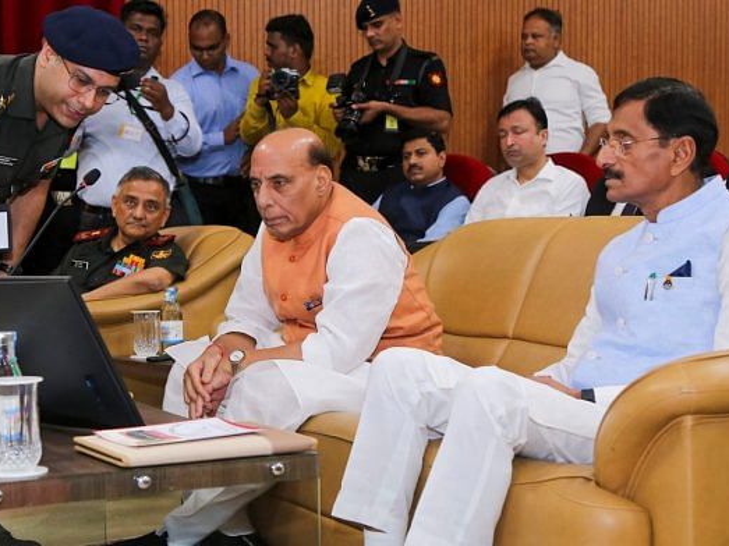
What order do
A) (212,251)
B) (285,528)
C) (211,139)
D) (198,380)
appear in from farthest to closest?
(211,139)
(212,251)
(198,380)
(285,528)

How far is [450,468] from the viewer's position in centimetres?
213

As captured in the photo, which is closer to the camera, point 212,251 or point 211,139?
point 212,251

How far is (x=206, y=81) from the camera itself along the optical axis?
560cm

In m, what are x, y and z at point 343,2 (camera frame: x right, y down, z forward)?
(-0.12, -1.52, 6.69)

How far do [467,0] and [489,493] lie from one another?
5.29 meters

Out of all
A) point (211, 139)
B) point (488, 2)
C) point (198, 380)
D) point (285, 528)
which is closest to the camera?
point (285, 528)

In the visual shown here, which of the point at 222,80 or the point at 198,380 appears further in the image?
the point at 222,80

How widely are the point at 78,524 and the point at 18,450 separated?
0.17 m

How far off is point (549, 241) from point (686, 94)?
0.81 m

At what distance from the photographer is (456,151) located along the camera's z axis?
277 inches

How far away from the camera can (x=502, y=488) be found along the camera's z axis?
6.94ft

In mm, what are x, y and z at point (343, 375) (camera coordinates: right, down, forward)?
(-51, 251, 2914)

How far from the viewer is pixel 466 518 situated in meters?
2.09

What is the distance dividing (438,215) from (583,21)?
8.63 ft

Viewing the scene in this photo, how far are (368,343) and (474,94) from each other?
429 cm

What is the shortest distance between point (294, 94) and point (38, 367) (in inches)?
132

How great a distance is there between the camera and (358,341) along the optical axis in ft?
9.70

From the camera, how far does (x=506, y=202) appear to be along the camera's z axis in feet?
16.4

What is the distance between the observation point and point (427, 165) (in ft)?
17.0

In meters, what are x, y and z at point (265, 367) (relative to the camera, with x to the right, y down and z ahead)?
(-0.24, 0.22, 2.84)

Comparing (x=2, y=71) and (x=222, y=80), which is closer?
(x=2, y=71)

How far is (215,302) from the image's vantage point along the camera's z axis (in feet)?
14.6
